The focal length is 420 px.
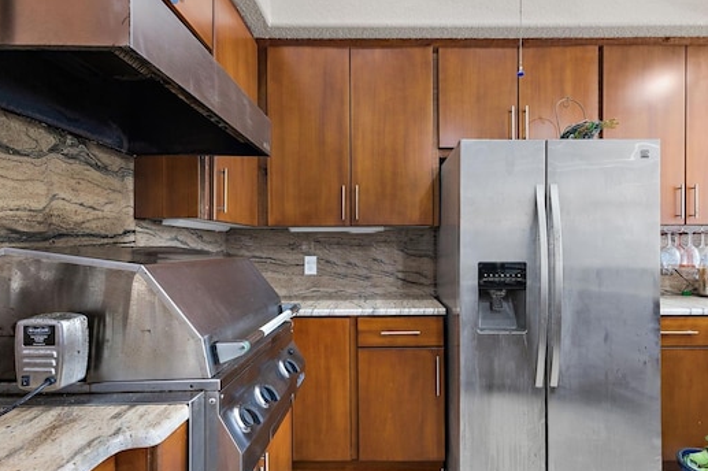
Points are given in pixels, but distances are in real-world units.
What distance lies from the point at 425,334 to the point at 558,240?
0.86m

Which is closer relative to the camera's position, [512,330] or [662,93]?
[512,330]

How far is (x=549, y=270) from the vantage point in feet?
6.00

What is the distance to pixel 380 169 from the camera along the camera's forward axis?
2482mm

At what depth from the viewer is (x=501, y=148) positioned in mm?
1898

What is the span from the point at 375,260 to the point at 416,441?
3.71 feet

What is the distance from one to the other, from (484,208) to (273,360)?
115cm

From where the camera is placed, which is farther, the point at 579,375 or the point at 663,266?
the point at 663,266

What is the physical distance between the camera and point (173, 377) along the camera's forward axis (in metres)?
0.95

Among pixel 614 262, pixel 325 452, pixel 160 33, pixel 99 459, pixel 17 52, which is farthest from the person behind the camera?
pixel 325 452

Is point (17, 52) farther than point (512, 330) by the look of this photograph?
No

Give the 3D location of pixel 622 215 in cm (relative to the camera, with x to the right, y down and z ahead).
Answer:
(124, -9, 184)

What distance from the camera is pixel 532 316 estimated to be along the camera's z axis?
6.06ft

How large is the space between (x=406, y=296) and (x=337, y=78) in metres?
1.43

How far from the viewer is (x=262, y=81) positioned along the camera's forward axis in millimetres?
2532

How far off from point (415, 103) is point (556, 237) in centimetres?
116

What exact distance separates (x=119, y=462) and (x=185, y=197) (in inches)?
51.2

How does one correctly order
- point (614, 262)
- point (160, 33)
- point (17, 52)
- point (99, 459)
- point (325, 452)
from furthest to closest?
1. point (325, 452)
2. point (614, 262)
3. point (17, 52)
4. point (160, 33)
5. point (99, 459)

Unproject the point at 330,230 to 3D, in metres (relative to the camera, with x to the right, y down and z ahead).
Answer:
(-0.15, -0.03, 2.78)

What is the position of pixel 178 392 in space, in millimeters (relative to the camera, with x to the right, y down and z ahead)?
(-381, 345, 938)

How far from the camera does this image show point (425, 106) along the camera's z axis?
246cm

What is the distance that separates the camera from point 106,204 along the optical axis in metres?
1.72

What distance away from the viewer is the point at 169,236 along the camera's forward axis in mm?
2165
